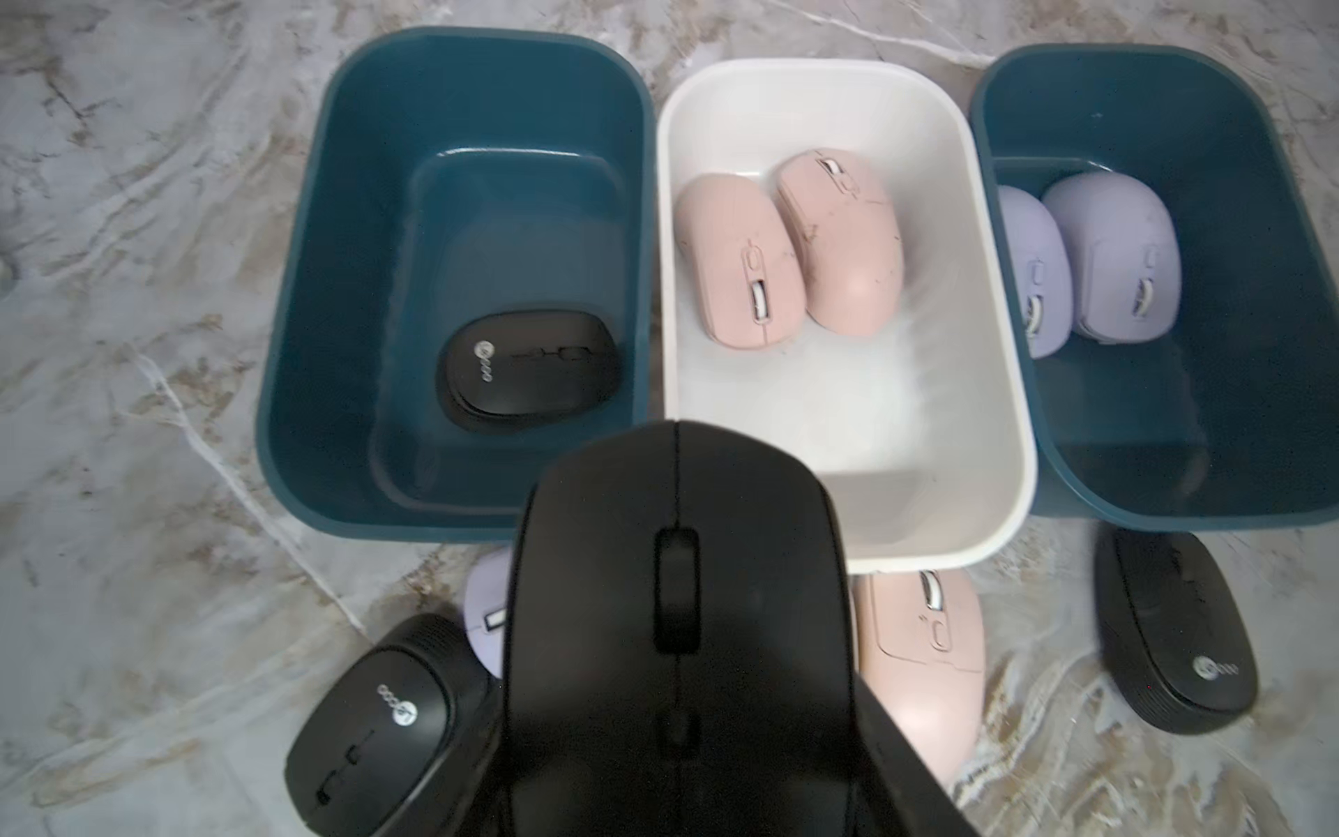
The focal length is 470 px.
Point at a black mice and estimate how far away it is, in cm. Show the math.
Location: (527, 367)
Edge pixels: (436, 386), (616, 350)
Size in pixels = √((616 - 436)² + (386 - 350)²) = 184 px
True size ≈ 9.2 cm
Distance = focal length × true size / size in pixels = 470 × 9.2 / 184 = 23.5 cm
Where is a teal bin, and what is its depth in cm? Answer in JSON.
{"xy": [1188, 428], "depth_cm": 27.4}
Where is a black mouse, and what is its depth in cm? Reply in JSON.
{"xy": [1178, 658], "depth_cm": 22.5}
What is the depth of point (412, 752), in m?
0.20
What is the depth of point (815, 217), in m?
0.26
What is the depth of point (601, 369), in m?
0.25
